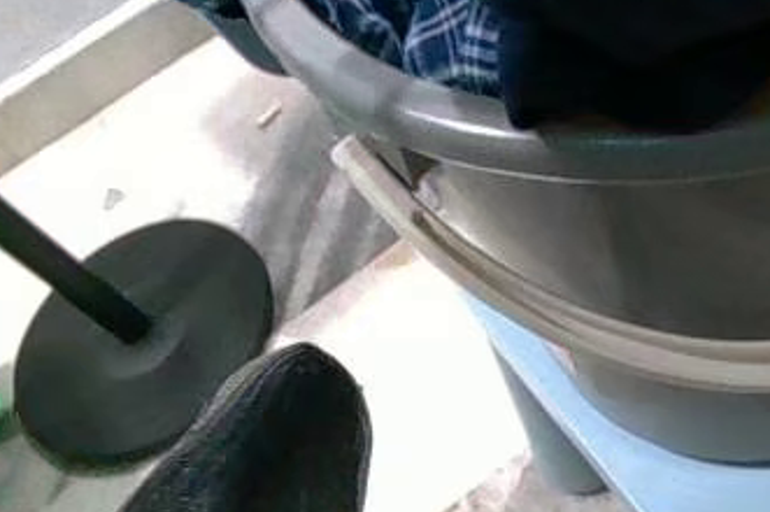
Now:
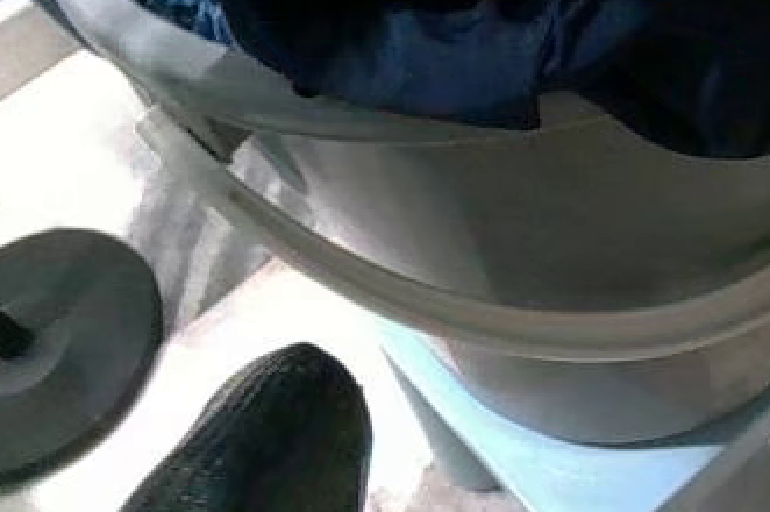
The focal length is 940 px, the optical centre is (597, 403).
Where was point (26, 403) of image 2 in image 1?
[144, 387]
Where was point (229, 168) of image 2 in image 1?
[415, 194]
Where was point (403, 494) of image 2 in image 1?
[501, 493]
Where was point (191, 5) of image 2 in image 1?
[380, 35]
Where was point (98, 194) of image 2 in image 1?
[214, 187]
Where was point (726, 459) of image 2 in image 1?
out of view
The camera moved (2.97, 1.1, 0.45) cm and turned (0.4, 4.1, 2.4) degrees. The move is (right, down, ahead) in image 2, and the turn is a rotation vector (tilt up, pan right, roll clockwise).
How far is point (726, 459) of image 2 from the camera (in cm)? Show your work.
In image 1: out of view, so can't triangulate
Estimated depth ≈ 52.0 cm
